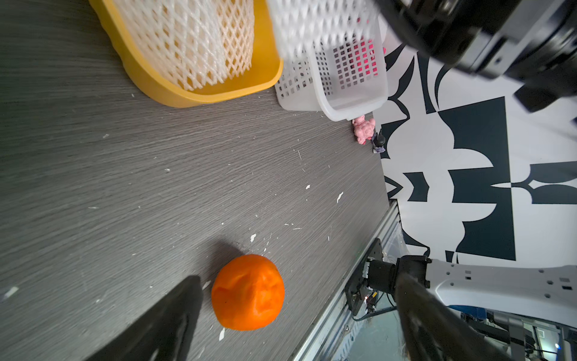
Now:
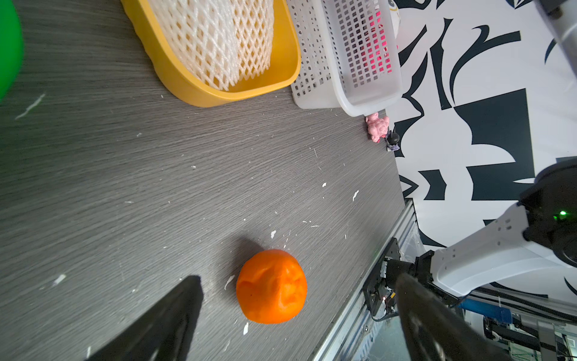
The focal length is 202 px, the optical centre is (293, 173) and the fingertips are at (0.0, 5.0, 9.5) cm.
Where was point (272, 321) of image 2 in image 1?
[246, 328]
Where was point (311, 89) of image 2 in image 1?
[294, 91]
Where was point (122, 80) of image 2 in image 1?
[87, 77]
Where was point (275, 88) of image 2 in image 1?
[256, 89]
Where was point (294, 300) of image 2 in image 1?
[269, 306]
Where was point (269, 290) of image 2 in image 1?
[244, 297]
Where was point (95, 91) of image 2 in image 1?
[54, 89]
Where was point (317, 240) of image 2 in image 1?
[299, 242]
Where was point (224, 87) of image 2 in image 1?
[201, 88]
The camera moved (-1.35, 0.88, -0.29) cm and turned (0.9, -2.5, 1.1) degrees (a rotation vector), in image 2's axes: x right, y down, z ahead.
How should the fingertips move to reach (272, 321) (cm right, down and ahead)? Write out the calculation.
Same point in image 1: (246, 328)
Lens distortion: small
With the camera's turn undone = (246, 328) rotated by (-0.9, 2.5, -1.1) degrees = (258, 332)
Shift in x = 258 - 272 = -14 px
Pixels from centre = 258 - 293 = -35 px
Depth = (focal length · move right - pixels from centre · move ahead) / shift = (202 · (-1.35) - (-35) · (-0.29)) / (-14) = (-272.7 - 10.15) / (-14) = -282.85 / (-14) = 20.2 cm
Right of the camera ≈ -2.1 cm
Down from the camera ≈ 13.8 cm
From the fingertips = (right, down, depth) - fingertips = (-2.1, 13.8, 20.2) - (0.0, 5.0, 9.5) = (-2.1, 8.8, 10.7) cm
Is that point where the fingertips would close? no
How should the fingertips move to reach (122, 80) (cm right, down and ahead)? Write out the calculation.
Same point in image 1: (87, 77)
Lens distortion: small
With the camera's turn undone = (87, 77) rotated by (-0.9, 2.5, -1.1) degrees = (104, 88)
Shift in x = 104 - 122 = -18 px
Pixels from centre = 104 - 293 = -189 px
Depth = (focal length · move right - pixels from centre · move ahead) / shift = (202 · (-1.35) - (-189) · (-0.29)) / (-18) = (-272.7 - 54.81) / (-18) = -327.51 / (-18) = 18.2 cm
Right of the camera ≈ -15.5 cm
Down from the camera ≈ -7.9 cm
From the fingertips = (right, down, depth) - fingertips = (-15.5, -7.9, 18.2) - (0.0, 5.0, 9.5) = (-15.5, -12.9, 8.7) cm
Is that point where the fingertips would close? no
